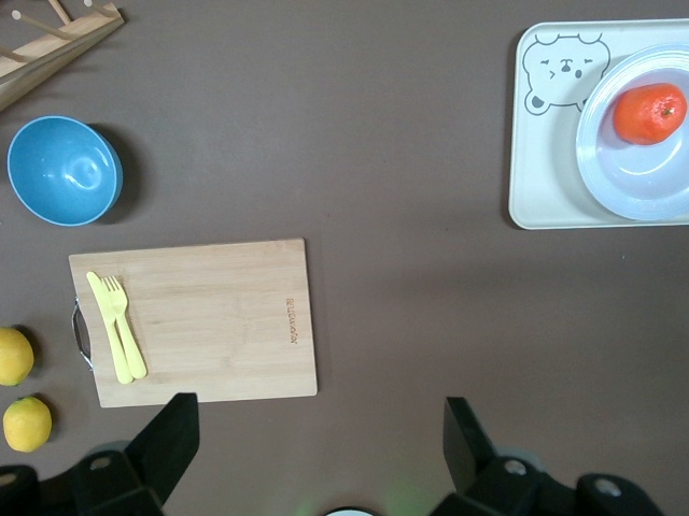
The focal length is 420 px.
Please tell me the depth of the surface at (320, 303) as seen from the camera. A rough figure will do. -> 24 in
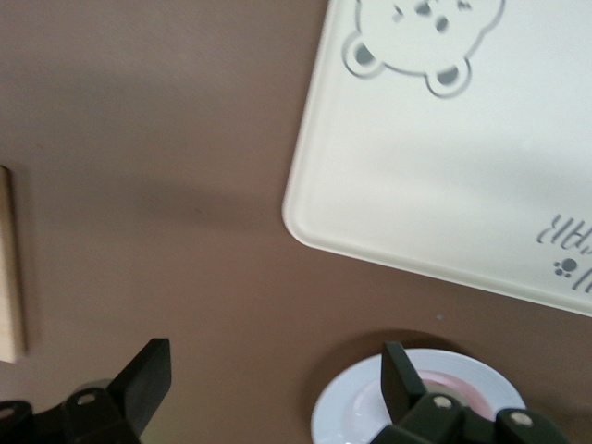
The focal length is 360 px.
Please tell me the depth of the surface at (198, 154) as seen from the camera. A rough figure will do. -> 13 in
